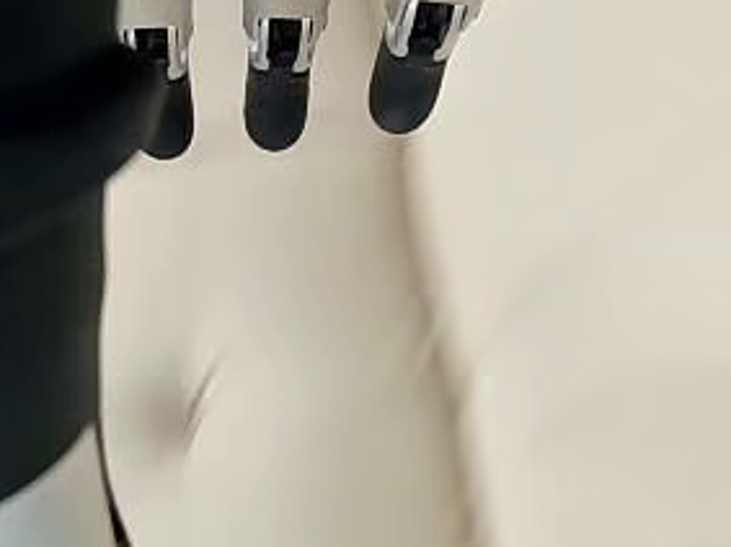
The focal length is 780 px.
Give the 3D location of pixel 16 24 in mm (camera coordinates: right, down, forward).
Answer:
(-22, -16, 45)

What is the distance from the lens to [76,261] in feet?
0.187

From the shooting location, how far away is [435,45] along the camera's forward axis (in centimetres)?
16.3

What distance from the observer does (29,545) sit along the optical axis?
0.196 ft

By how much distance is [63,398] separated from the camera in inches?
2.33

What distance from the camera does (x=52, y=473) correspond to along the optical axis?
60mm

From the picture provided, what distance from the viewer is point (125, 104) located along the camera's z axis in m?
0.055

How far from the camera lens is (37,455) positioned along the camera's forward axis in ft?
0.190

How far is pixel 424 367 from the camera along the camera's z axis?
449 millimetres

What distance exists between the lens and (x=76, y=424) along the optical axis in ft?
0.201
